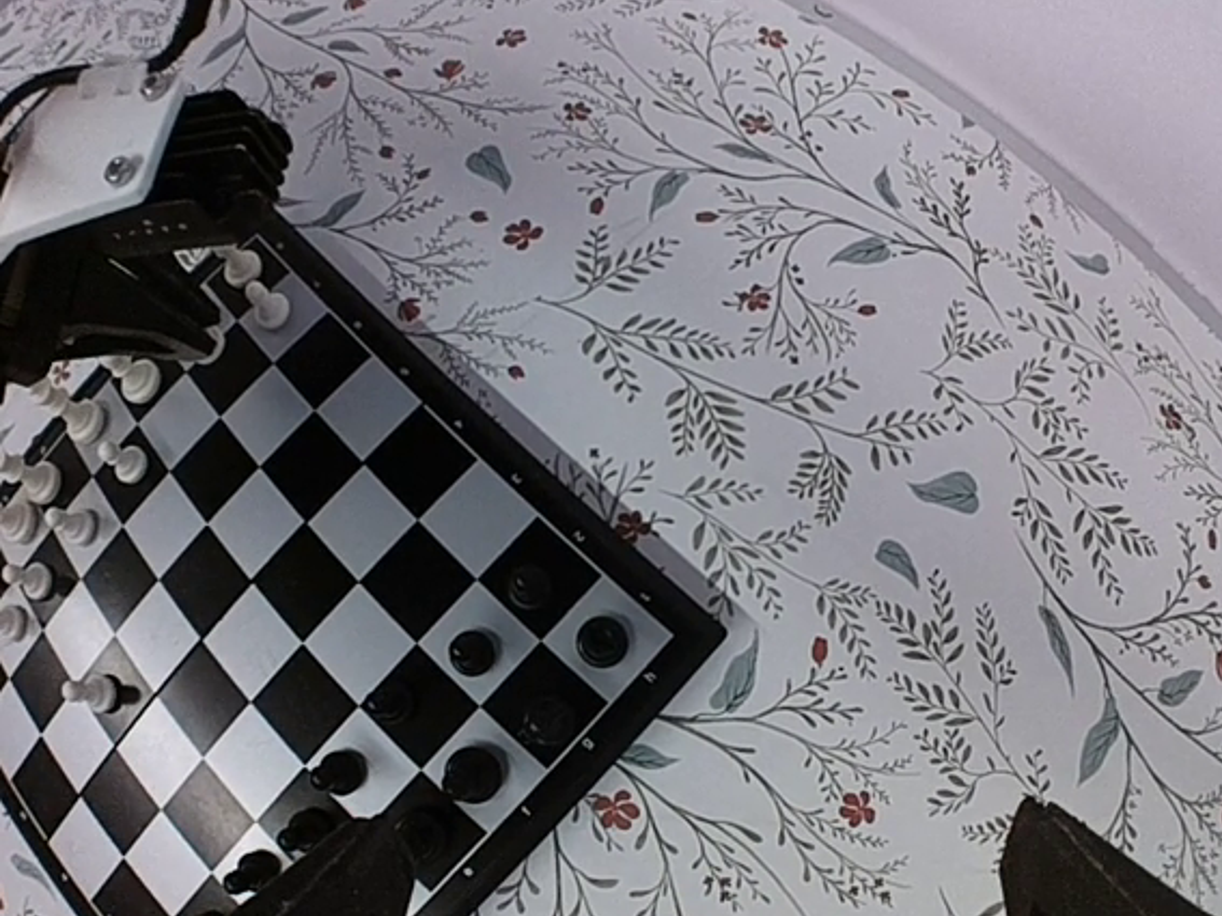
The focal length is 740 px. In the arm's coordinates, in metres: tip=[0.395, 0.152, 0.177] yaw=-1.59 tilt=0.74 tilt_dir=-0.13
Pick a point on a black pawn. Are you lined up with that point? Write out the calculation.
Black pawn: at (341, 770)
Going straight down, the gripper lands at: (654, 766)
Offset right in the picture ≈ -0.110 m
Offset up in the picture ≈ -0.004 m
Picture right, in the arm's axes = (cos(yaw), sin(yaw)) = (cos(-1.59), sin(-1.59)) = (-0.019, -1.000)
Picture up, in the arm's axes = (-sin(yaw), cos(yaw)) = (1.000, -0.019)
Move = offset right × picture right + offset up × picture up = -0.110 × (-0.019, -1.000) + (-0.004) × (1.000, -0.019) = (-0.002, 0.110) m
Goal = tip + move = (0.395, 0.152) + (-0.002, 0.110) = (0.393, 0.262) m
Distance to move = √((-0.002)² + 0.110²) = 0.110 m
Lined up (within 0.02 m)? 0.110 ≥ 0.02, so no
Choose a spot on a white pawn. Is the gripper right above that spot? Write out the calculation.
White pawn: at (270, 307)
Going straight down, the gripper lands at: (654, 766)
Offset right in the picture ≈ -0.159 m
Offset up in the picture ≈ 0.173 m
Picture right, in the arm's axes = (cos(yaw), sin(yaw)) = (cos(-1.59), sin(-1.59)) = (-0.019, -1.000)
Picture up, in the arm's axes = (-sin(yaw), cos(yaw)) = (1.000, -0.019)
Move = offset right × picture right + offset up × picture up = -0.159 × (-0.019, -1.000) + 0.173 × (1.000, -0.019) = (0.176, 0.156) m
Goal = tip + move = (0.395, 0.152) + (0.176, 0.156) = (0.571, 0.308) m
Distance to move = √(0.176² + 0.156²) = 0.235 m
Lined up (within 0.02 m)? 0.235 ≥ 0.02, so no
